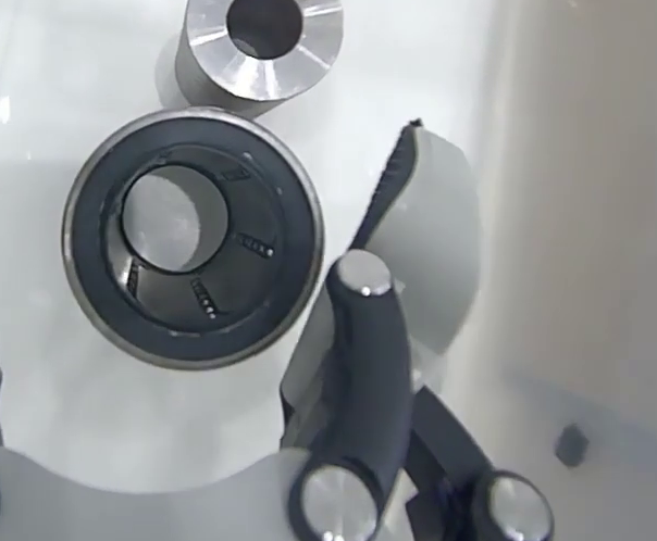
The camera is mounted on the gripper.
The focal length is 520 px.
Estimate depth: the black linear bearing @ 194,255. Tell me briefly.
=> It's about 166 millimetres away.
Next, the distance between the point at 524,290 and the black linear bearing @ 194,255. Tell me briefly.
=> I'd say 98 millimetres.
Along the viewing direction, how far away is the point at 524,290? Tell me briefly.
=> About 175 millimetres.
